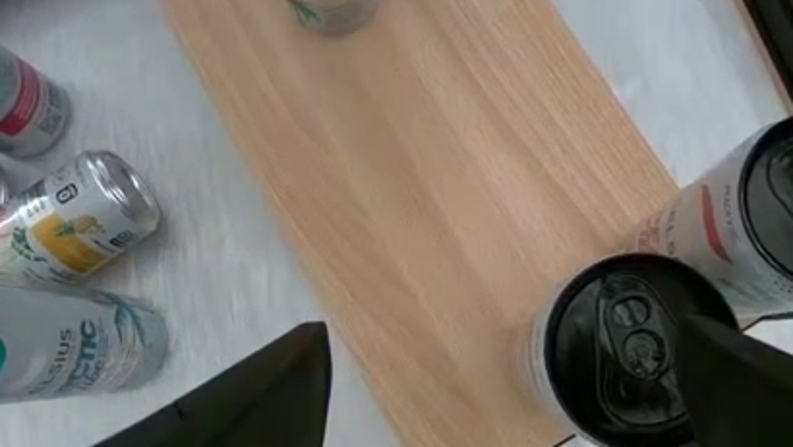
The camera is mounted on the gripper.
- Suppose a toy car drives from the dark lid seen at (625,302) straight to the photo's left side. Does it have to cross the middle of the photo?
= yes
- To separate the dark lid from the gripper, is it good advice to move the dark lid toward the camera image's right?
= yes
